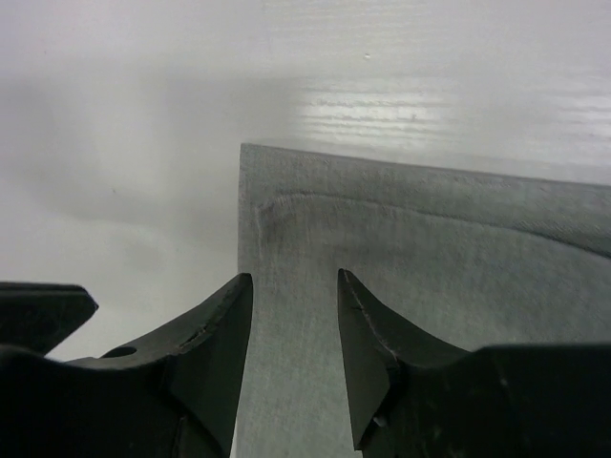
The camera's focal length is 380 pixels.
### Which has the lower depth value, the spot at x=213, y=417 or the napkin at x=430, y=247? Answer in a sentence.
Looking at the spot at x=213, y=417 and the napkin at x=430, y=247, the camera sits closer to the spot at x=213, y=417.

### how far away is the spot at x=18, y=209 from the camera in this shot
Roughly is fine. Answer in a sentence.
The distance between the lens and the spot at x=18, y=209 is 30 cm.

### Which is more close to camera, the spot at x=321, y=227 or the spot at x=558, y=51? Answer in a sentence.
Depth-wise, of the spot at x=321, y=227 and the spot at x=558, y=51, the nearer is the spot at x=558, y=51.

### Along the viewing direction, how far away is the spot at x=305, y=179? Roughly is fine. Answer in a sentence.
The spot at x=305, y=179 sits 19 cm from the camera.

### From where this photo was taken, how far away is the spot at x=342, y=157? Roughly is fine. Answer in a sentence.
From the look of it, the spot at x=342, y=157 is 18 cm from the camera.

### What distance separates the spot at x=302, y=181 from the camera? Roughly is fine. Answer in a sentence.
The distance between the camera and the spot at x=302, y=181 comes out to 19 cm.

### What distance is there between the napkin at x=430, y=247 and the spot at x=302, y=181? Roughly is fine. Answer in a sentence.
The Euclidean distance from the napkin at x=430, y=247 to the spot at x=302, y=181 measures 7 cm.

